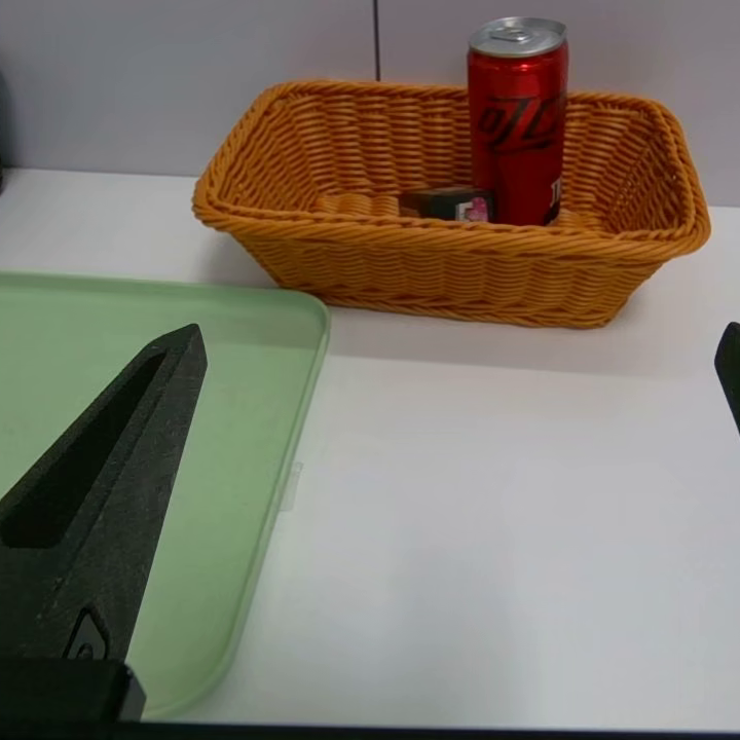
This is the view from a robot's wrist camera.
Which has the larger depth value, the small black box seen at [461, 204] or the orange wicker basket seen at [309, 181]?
the orange wicker basket
